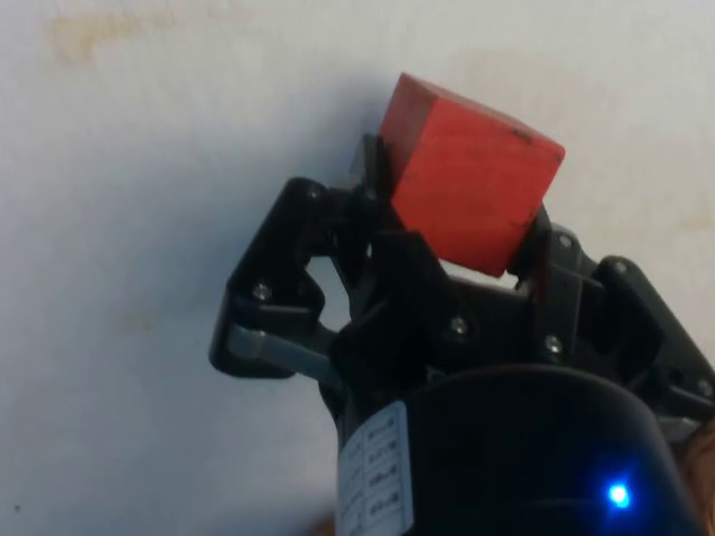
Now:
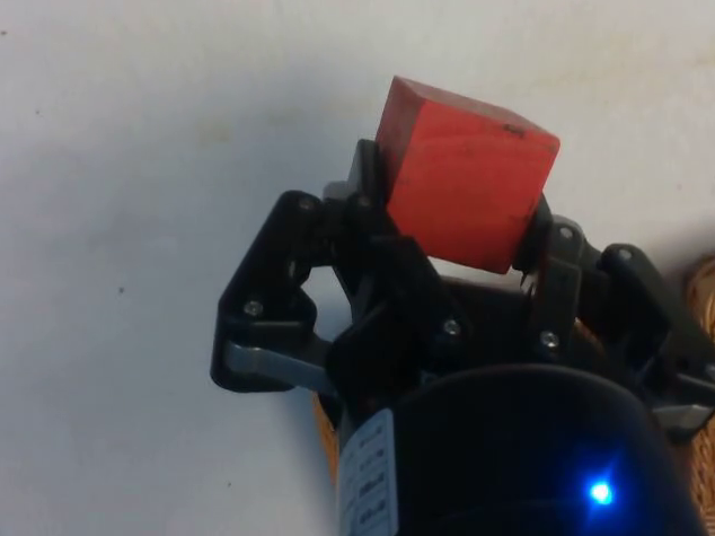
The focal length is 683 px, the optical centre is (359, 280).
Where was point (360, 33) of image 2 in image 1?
hidden
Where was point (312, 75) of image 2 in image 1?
hidden
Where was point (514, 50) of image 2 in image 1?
hidden
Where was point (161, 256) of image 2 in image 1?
[66, 469]
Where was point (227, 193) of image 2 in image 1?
[149, 391]
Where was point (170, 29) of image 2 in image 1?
[79, 211]
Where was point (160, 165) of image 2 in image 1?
[65, 364]
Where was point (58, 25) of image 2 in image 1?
out of view
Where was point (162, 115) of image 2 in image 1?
[68, 307]
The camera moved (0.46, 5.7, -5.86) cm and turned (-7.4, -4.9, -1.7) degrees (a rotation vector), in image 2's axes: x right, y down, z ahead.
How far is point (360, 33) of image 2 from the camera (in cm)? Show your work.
Same point in image 1: hidden, so can't triangulate
Depth ~ 35.9 cm
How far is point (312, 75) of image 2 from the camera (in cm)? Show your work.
Same point in image 1: hidden, so can't triangulate
Depth ~ 36.7 cm
